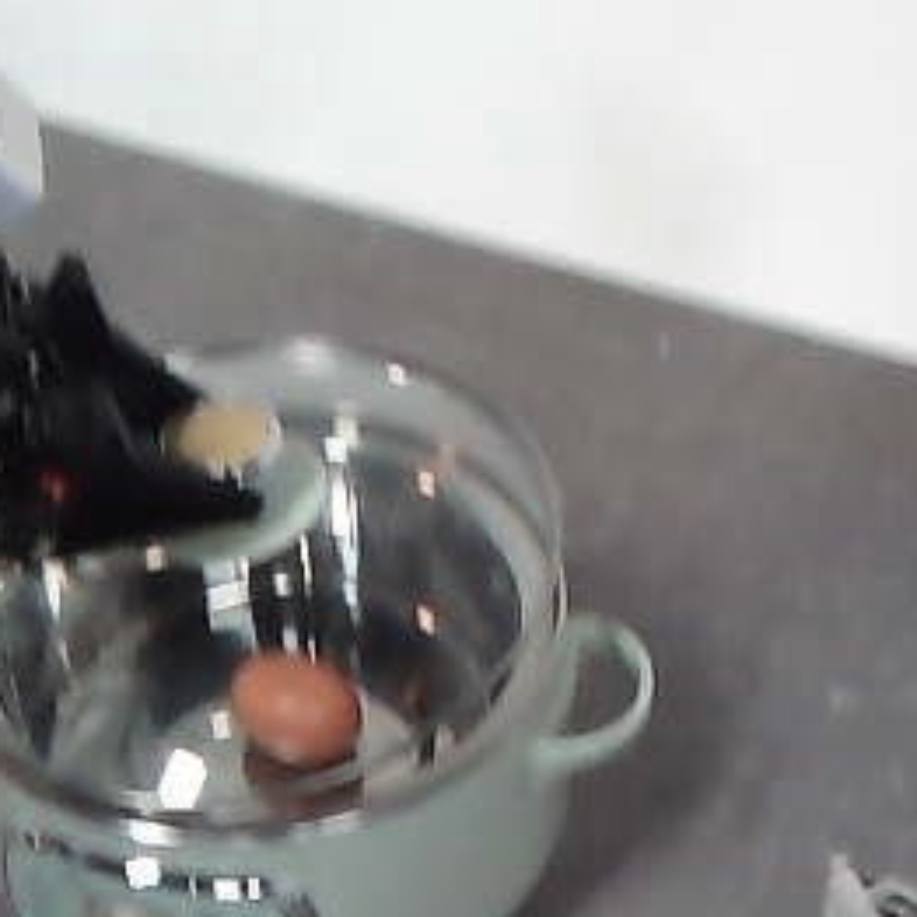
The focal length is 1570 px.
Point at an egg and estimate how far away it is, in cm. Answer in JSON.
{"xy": [295, 708], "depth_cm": 61.7}
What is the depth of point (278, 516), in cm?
60.2
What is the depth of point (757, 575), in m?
0.784
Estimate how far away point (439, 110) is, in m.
0.976
